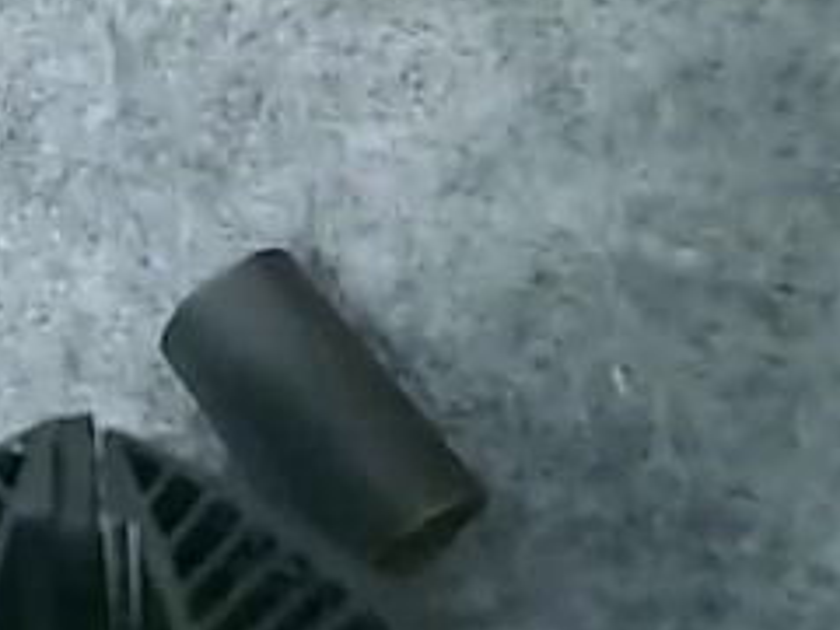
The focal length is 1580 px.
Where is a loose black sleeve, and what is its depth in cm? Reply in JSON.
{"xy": [320, 411], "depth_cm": 15.9}
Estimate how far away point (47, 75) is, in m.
0.197
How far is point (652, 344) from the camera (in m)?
0.173
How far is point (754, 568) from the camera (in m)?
0.163
